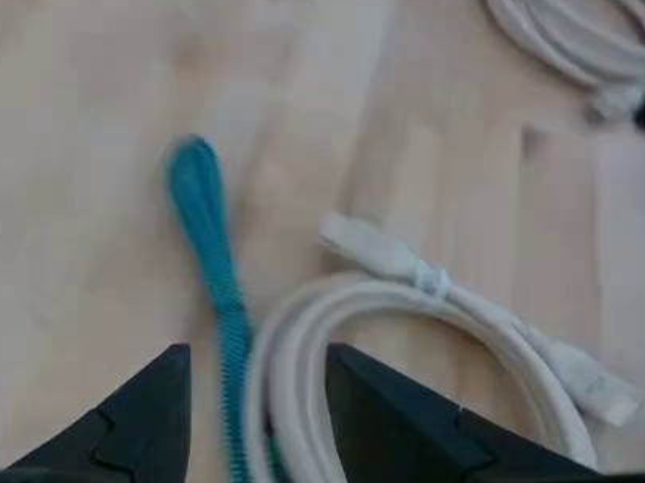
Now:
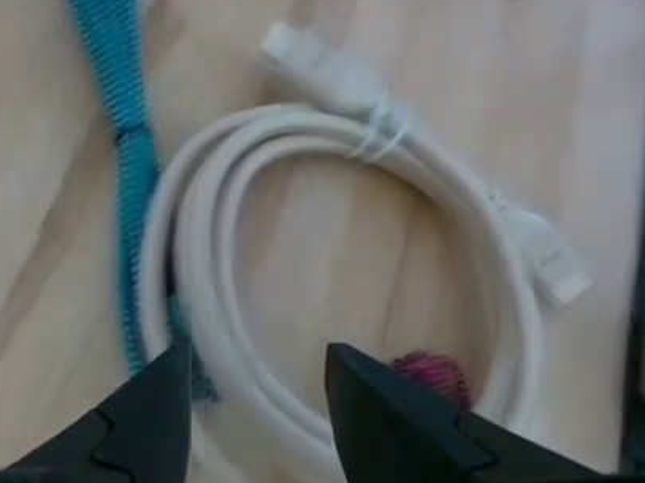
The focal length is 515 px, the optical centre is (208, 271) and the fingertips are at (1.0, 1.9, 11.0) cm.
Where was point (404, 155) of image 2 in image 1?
[447, 306]
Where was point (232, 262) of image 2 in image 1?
[316, 400]
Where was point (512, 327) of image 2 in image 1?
[558, 437]
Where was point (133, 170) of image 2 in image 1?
[230, 340]
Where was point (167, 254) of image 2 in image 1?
[264, 403]
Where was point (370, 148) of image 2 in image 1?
[421, 304]
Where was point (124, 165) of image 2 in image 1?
[223, 336]
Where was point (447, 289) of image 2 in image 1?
[505, 415]
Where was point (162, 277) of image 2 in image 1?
[261, 422]
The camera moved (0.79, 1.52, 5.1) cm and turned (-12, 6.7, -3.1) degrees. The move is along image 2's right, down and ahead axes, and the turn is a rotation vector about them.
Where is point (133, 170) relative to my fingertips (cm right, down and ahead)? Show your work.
Match in image 1: (230, 340)
Lens distortion: small
Without the rotation = (230, 340) rotated by (12, -6.7, 3.1) degrees = (169, 231)
Parallax in y = 231 − 170 = 61 px
Pixels from centre = 231 − 271 = -40 px
Depth = (focal length × move down − pixels from centre × move ahead) ÷ parallax = (515 × 1.52 − (-40) × 5.1) ÷ 61 = (782.8 − (-204)) ÷ 61 = 986.8 ÷ 61 = 16.2 cm
Right of the camera = (x − centre x) × depth ÷ focal length = (133 − 208) × 16.2 ÷ 515 = -2.4 cm
Down from the camera = (y − centre y) × depth ÷ focal length = (170 − 271) × 16.2 ÷ 515 = -3.2 cm
From the fingertips = (right, down, depth) − fingertips = (-2.4, -3.2, 16.2) − (1.0, 1.9, 11.0) = (-3.4, -5.1, 5.2) cm
Between the fingers? no
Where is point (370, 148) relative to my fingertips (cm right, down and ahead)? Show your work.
Match in image 1: (421, 304)
Lens distortion: small
Without the rotation = (421, 304) rotated by (12, -6.7, 3.1) degrees = (355, 206)
Parallax in y = 206 − 148 = 58 px
Pixels from centre = 206 − 271 = -65 px
Depth = (focal length × move down − pixels from centre × move ahead) ÷ parallax = (515 × 1.52 − (-65) × 5.1) ÷ 58 = (782.8 − (-331.5)) ÷ 58 = 1114.3 ÷ 58 = 19.2 cm
Right of the camera = (x − centre x) × depth ÷ focal length = (370 − 208) × 19.2 ÷ 515 = 6.0 cm
Down from the camera = (y − centre y) × depth ÷ focal length = (148 − 271) × 19.2 ÷ 515 = -4.6 cm
From the fingertips = (right, down, depth) − fingertips = (6.0, -4.6, 19.2) − (1.0, 1.9, 11.0) = (5.0, -6.5, 8.2) cm
Between the fingers? no
